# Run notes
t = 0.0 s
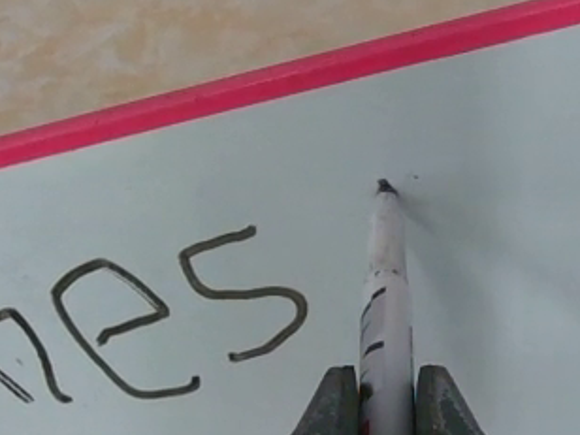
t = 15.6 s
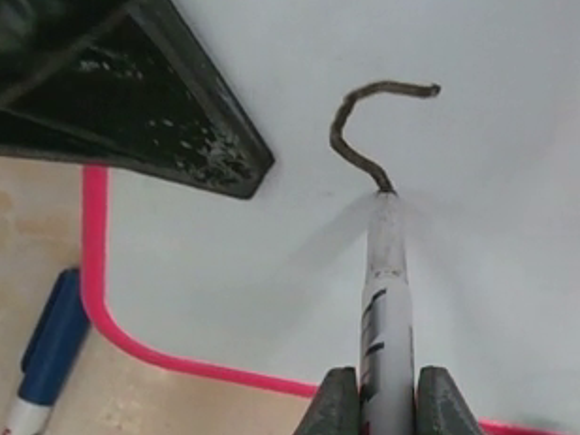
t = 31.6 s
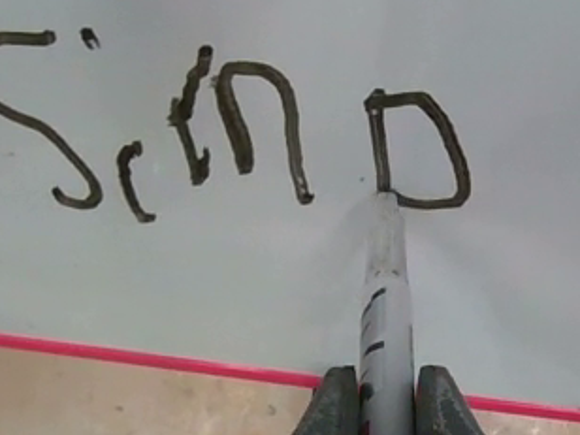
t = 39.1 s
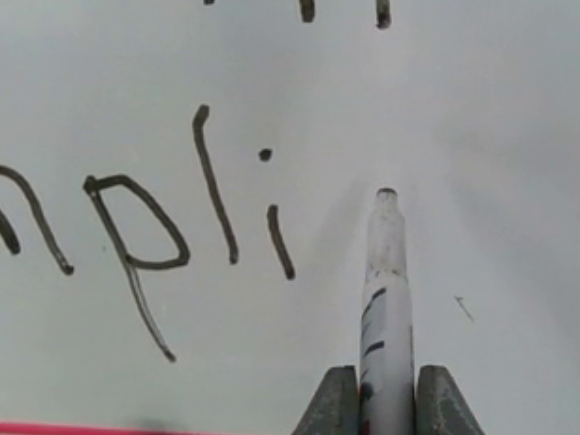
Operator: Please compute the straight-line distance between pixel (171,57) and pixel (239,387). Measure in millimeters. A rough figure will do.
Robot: 114
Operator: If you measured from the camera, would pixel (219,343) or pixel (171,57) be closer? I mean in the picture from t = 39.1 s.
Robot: pixel (171,57)
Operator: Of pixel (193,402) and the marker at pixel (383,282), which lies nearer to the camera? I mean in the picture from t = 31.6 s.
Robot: marker at pixel (383,282)
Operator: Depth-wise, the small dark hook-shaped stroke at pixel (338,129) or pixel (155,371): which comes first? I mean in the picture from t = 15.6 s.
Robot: small dark hook-shaped stroke at pixel (338,129)
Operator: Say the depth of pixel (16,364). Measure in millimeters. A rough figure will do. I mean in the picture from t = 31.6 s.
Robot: 266
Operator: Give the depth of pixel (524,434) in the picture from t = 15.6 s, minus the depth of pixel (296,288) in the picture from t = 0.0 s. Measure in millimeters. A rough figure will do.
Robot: 35
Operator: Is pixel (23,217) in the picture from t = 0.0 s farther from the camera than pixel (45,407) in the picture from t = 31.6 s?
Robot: no
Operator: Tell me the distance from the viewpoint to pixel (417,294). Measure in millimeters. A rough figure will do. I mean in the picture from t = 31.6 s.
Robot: 204
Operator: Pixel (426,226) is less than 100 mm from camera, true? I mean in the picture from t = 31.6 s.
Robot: no
